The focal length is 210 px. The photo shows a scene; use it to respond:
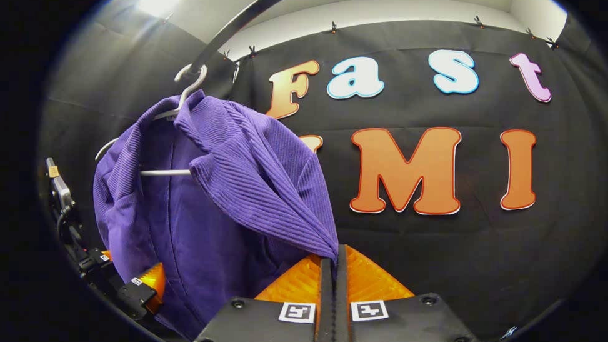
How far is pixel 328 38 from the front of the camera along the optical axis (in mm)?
885

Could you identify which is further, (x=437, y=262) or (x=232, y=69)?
(x=232, y=69)

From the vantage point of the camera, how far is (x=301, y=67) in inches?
36.58

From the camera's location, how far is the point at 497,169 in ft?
1.41

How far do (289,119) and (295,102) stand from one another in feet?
0.32

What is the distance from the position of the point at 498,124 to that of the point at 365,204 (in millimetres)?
606

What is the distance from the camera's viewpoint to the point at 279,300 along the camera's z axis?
81 mm

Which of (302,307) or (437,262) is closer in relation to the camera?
(302,307)

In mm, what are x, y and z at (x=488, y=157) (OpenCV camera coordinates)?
(605, -40, 451)

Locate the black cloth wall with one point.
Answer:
[554,256]

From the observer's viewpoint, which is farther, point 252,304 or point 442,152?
point 442,152

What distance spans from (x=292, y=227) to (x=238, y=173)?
2.12 inches

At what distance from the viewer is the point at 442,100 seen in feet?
1.84

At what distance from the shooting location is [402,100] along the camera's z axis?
0.64 meters

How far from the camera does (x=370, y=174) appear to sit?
2.169 ft

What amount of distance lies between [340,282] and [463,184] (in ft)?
2.07

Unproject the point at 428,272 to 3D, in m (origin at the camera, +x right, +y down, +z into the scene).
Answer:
(0.404, 0.404, 0.498)

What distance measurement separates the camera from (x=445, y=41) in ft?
1.81
